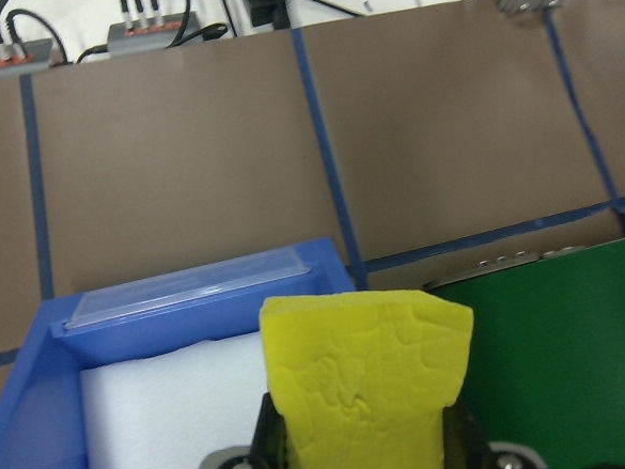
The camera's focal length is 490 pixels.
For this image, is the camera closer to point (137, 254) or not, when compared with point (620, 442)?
nope
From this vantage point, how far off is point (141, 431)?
0.333 metres
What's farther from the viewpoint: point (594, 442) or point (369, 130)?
point (369, 130)
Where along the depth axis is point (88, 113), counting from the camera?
0.430 metres
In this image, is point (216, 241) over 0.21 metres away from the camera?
yep
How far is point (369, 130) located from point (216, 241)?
0.166 metres
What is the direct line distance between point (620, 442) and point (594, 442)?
0.017 metres
